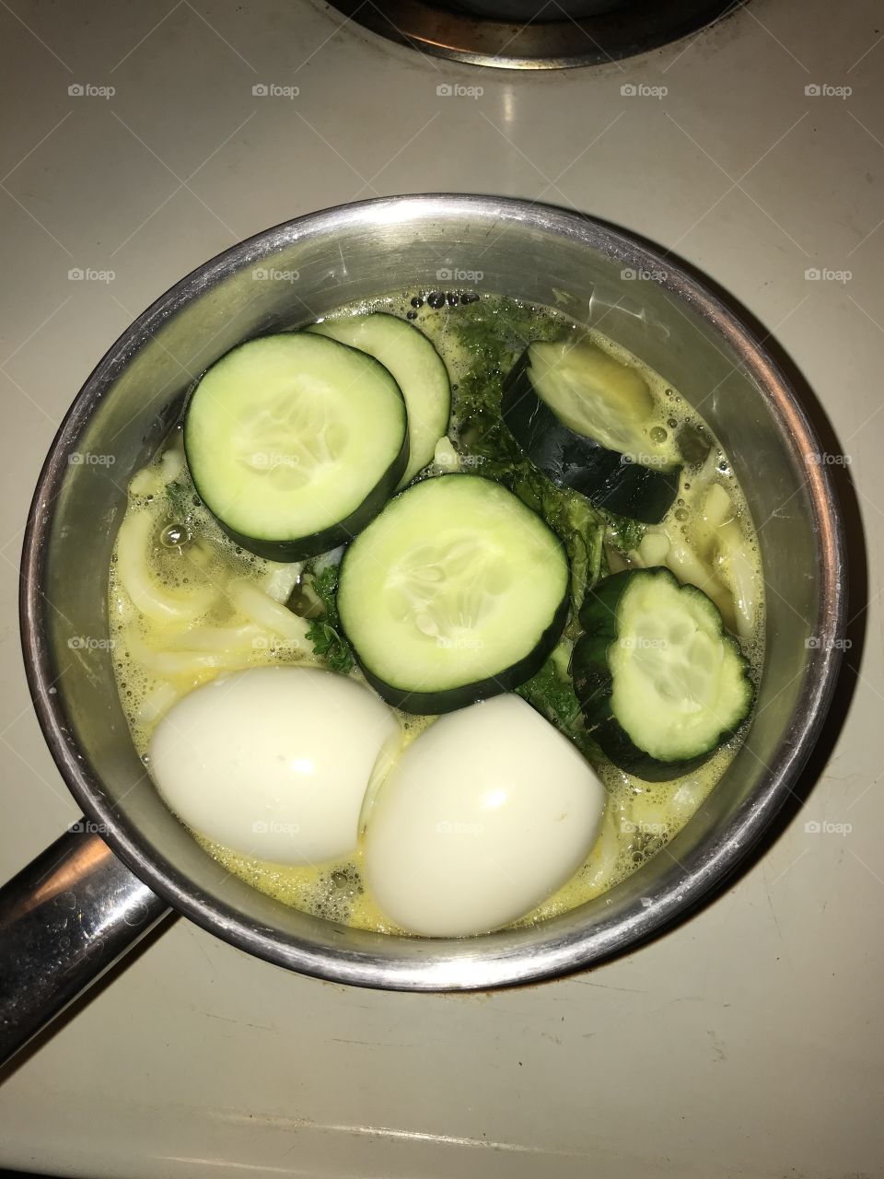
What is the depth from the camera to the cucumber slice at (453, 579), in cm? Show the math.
Opposite edges: (450, 473), (450, 712)
Actual size parallel to the image plane ≈ 5.1 cm
Size in pixels = 712 - 473 = 239 px
Focal length ≈ 1070 px
Distance from the camera = focal length · actual size / size in pixels = 1070 · 5.1 / 239 = 22.8 cm
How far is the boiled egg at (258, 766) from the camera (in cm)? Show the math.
Opposite edges: (151, 739), (393, 739)
Actual size parallel to the image plane ≈ 5.2 cm
Size in pixels = 393 - 151 = 242 px
Distance from the camera = focal length · actual size / size in pixels = 1070 · 5.2 / 242 = 23.0 cm
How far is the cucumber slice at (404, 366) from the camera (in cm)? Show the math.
Opposite edges: (325, 319), (418, 474)
Actual size parallel to the image plane ≈ 4.3 cm
Size in pixels = √((418 - 325)² + (474 - 319)²) = 181 px
Distance from the camera = focal length · actual size / size in pixels = 1070 · 4.3 / 181 = 25.4 cm
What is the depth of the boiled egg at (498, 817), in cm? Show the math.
Opposite edges: (379, 911), (571, 743)
Actual size parallel to the image plane ≈ 5.3 cm
Size in pixels = √((571 - 379)² + (911 - 743)²) = 255 px
Distance from the camera = focal length · actual size / size in pixels = 1070 · 5.3 / 255 = 22.2 cm
